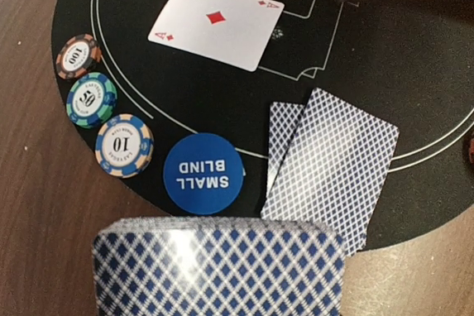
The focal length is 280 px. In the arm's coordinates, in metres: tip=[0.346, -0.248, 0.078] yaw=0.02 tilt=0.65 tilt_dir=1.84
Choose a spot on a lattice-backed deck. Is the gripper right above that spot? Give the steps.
Lattice-backed deck: pixel (217, 284)
Where the gripper would land: (219, 300)
Error right in the image ≈ 0.006 m
Error up in the image ≈ 0.018 m
Image right, in the arm's axes = (cos(yaw), sin(yaw)) = (cos(0.02), sin(0.02)) = (1.000, 0.020)
Image up, in the arm's axes = (-sin(yaw), cos(yaw)) = (-0.020, 1.000)
Move = error right × image right + error up × image up = 0.006 × (1.000, 0.020) + 0.018 × (-0.020, 1.000) = (0.006, 0.018) m
Target = tip + move = (0.346, -0.248) + (0.006, 0.018) = (0.352, -0.230) m
Length of the move = √(0.006² + 0.018²) = 0.019 m
Lined up (within 0.02 m)? 0.019 < 0.02, so yes
